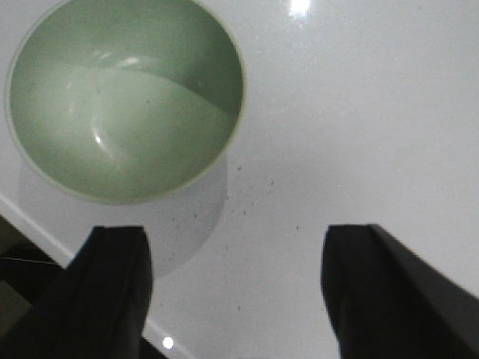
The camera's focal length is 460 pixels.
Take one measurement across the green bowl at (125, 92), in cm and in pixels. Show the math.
Real span ≈ 12.8 cm
Edge pixels: (44, 174), (207, 11)
Span in pixels = sqrt((207 - 44)^2 + (174 - 11)^2) = 231 px
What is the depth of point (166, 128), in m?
0.306
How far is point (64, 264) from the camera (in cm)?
29.5
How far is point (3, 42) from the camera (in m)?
0.337
